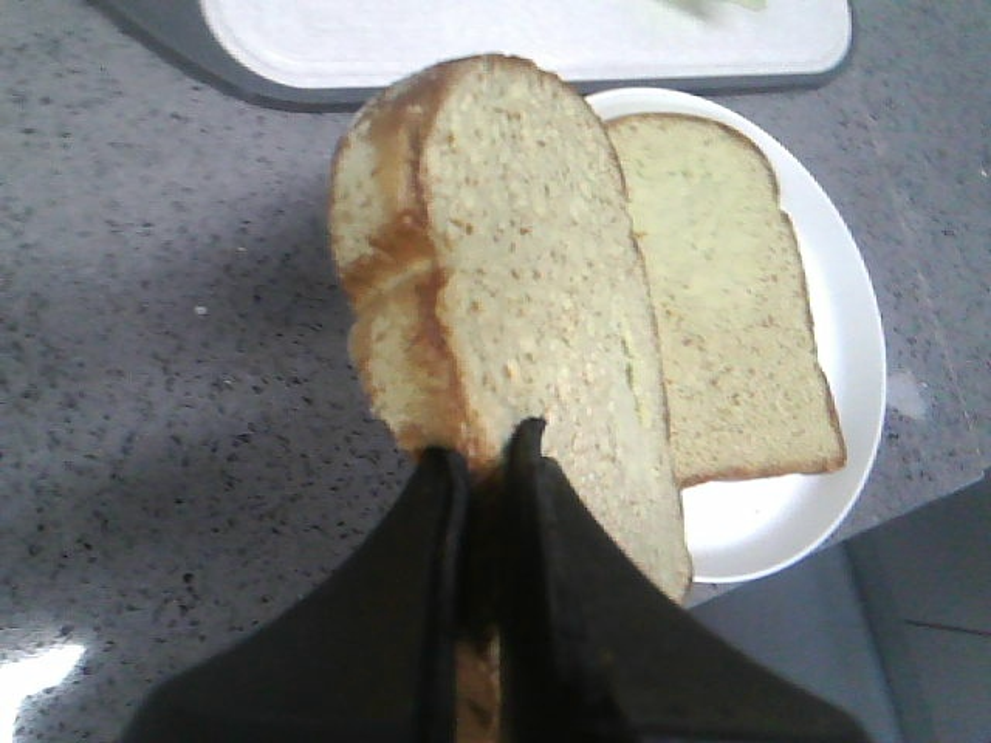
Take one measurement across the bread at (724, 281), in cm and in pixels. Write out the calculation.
Real span ≈ 13.9 cm
Edges: (692, 118), (763, 476)
Span in the image = √((763 − 692)² + (476 − 118)²) = 365 px
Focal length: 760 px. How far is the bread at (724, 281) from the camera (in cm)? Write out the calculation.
Distance = focal length × real span ÷ span in the image = 760 × 13.9 ÷ 365 = 28.9 cm
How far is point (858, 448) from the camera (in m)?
0.305
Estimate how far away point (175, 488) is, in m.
0.220
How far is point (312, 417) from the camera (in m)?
0.239
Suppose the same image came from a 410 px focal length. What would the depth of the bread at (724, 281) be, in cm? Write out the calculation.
Distance = focal length × real span ÷ span in the image = 410 × 13.9 ÷ 365 = 15.6 cm
